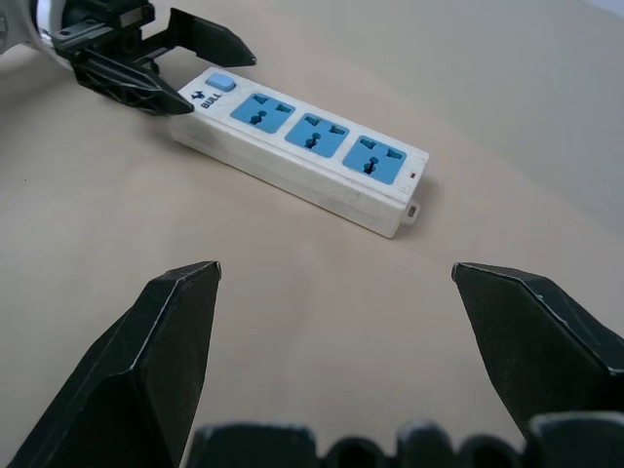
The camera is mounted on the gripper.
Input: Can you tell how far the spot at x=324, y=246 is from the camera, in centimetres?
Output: roughly 24.7 centimetres
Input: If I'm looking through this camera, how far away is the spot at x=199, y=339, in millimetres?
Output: roughly 84 millimetres
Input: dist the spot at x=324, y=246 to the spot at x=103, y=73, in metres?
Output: roughly 0.173 metres
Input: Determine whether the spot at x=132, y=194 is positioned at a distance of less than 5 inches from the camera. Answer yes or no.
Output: no
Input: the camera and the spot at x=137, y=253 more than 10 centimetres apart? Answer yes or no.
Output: yes
